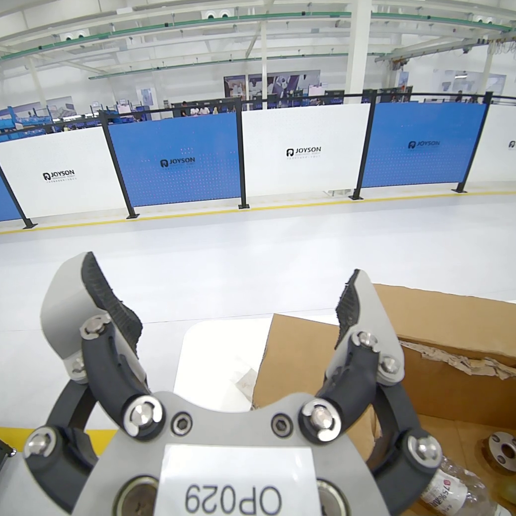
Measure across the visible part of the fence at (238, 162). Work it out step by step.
True span ≈ 111.8 cm
Endpoints: (234, 100), (242, 207)
Apparent span = √((242 - 234)² + (207 - 100)²) = 107 px
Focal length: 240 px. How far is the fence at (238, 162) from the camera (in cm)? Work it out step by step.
Distance = focal length × true span / apparent span = 240 × 111.8 / 107 = 250.8 cm
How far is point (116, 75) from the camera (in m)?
7.399
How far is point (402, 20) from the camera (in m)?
5.708
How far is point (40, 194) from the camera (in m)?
2.707
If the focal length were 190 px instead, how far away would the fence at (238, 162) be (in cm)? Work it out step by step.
Distance = focal length × true span / apparent span = 190 × 111.8 / 107 = 198.5 cm
